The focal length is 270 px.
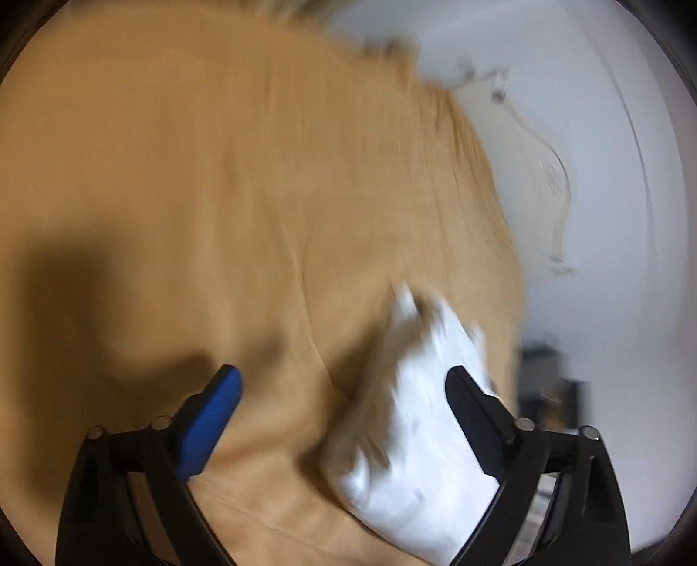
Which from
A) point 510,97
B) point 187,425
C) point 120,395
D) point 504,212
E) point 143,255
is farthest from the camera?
point 504,212

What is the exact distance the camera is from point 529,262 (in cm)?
143.2

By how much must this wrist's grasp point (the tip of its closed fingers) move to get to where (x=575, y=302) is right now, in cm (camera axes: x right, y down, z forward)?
(163.7, 3.5, 125.4)

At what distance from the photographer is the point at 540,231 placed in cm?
129.8

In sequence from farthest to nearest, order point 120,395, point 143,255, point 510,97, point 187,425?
1. point 510,97
2. point 143,255
3. point 120,395
4. point 187,425

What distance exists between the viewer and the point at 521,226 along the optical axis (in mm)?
1344

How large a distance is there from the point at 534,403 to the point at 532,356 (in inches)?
21.76

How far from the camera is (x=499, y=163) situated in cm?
121.0

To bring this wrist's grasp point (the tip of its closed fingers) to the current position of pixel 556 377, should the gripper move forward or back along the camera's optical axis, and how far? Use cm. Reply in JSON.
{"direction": "forward", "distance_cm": 125.4}

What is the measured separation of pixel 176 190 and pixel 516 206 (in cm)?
167.3

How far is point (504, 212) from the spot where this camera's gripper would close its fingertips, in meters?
1.630

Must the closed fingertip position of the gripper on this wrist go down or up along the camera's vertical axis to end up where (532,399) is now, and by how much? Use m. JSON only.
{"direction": "down", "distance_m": 0.698}

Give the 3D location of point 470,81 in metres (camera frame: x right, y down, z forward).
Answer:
(0.693, -1.153, 1.018)

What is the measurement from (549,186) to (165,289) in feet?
5.701

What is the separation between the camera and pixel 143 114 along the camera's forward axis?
0.365 ft

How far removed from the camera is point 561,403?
119.3 centimetres

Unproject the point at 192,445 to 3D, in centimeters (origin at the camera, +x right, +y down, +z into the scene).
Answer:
(-4.8, 4.8, 6.5)

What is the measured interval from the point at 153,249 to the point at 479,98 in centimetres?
163.0

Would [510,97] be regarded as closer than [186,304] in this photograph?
No

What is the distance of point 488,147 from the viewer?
119.1 centimetres

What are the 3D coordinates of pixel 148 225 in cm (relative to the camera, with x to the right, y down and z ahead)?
(-10.9, -3.7, 11.9)

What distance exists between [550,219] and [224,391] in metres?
1.777

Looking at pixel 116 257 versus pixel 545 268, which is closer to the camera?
pixel 116 257

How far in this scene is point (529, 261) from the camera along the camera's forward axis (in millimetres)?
1429

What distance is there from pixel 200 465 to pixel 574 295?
210.1 centimetres

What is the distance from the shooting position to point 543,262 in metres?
1.383

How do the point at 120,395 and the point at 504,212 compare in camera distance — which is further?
the point at 504,212
